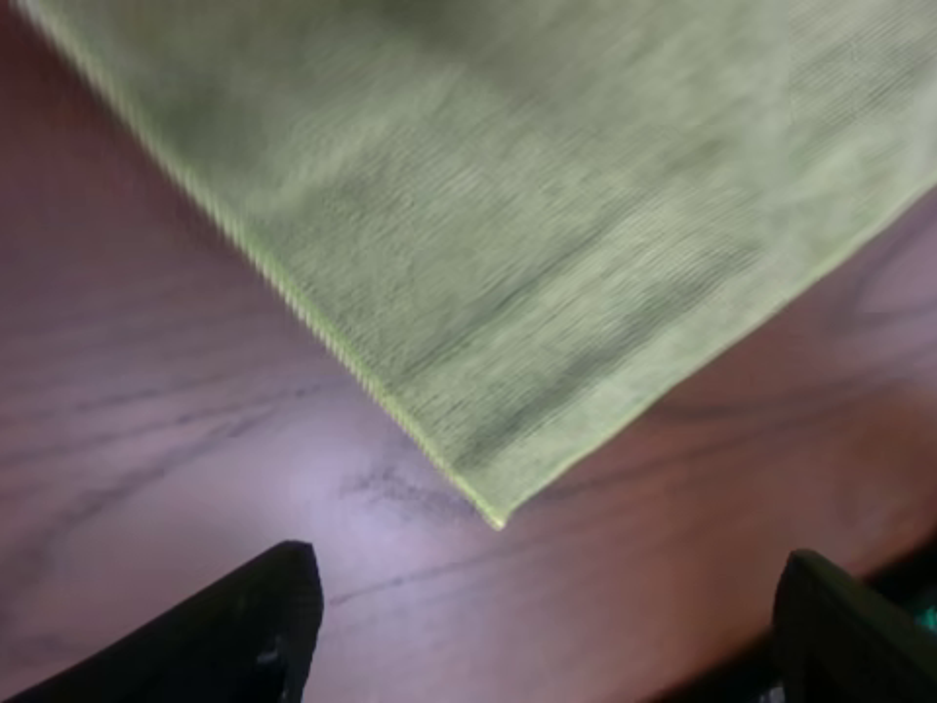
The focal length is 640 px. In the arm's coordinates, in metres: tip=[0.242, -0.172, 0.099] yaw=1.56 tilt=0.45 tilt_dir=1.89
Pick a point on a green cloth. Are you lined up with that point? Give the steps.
Green cloth: pixel (535, 186)
Spot straight below the gripper: (390, 362)
Error right in the image ≈ 0.045 m
Error up in the image ≈ 0.049 m
Image right, in the arm's axes = (cos(yaw), sin(yaw)) = (cos(1.56), sin(1.56)) = (0.011, 1.000)
Image up, in the arm's axes = (-sin(yaw), cos(yaw)) = (-1.000, 0.011)
Move = error right · image right + error up · image up = 0.045 · (0.011, 1.000) + 0.049 · (-1.000, 0.011) = (-0.049, 0.046) m
Target = tip + move = (0.242, -0.172) + (-0.049, 0.046) = (0.193, -0.126) m
Distance to move = √((-0.049)² + 0.046²) = 0.067 m
Lined up (within 0.02 m)? 0.067 ≥ 0.02, so no
